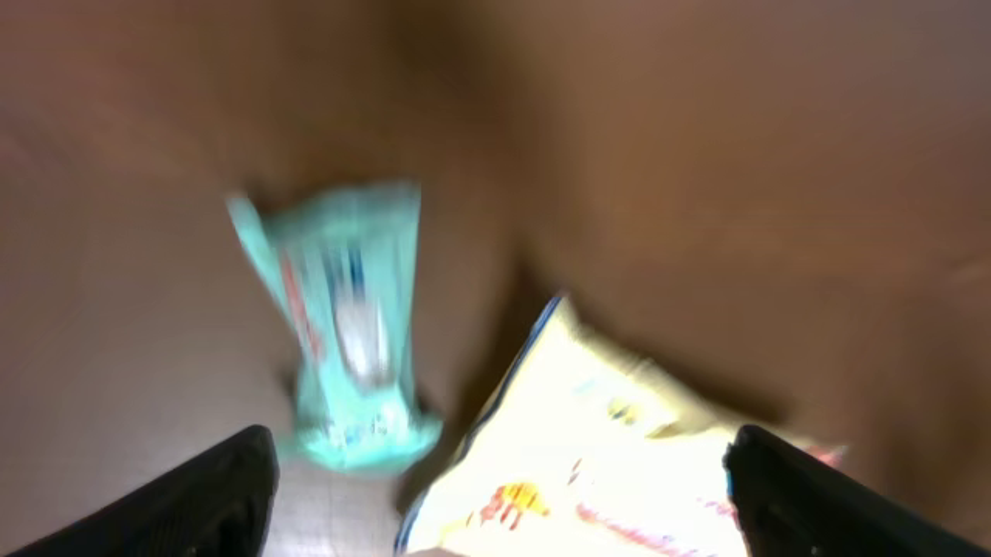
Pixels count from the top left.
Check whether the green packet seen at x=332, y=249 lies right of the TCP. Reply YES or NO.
NO
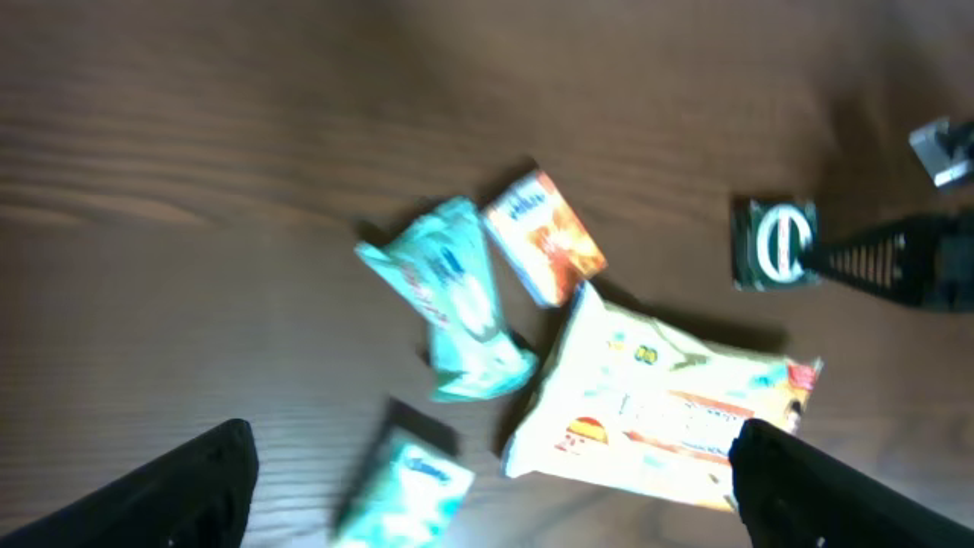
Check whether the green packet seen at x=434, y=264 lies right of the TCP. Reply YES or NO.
NO
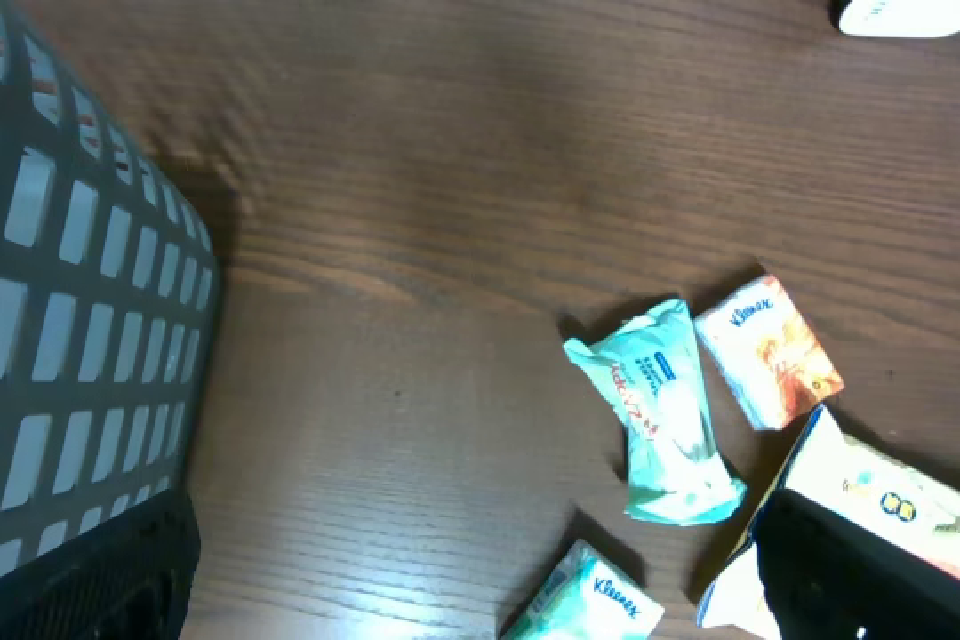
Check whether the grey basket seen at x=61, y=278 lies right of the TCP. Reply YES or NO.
NO
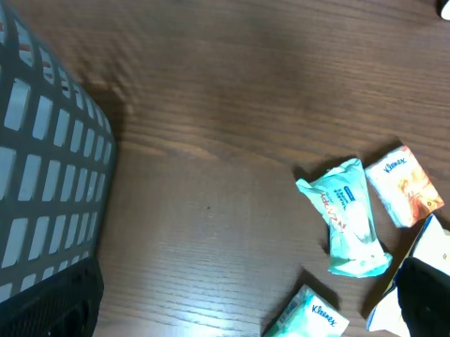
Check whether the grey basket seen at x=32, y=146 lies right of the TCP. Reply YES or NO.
NO
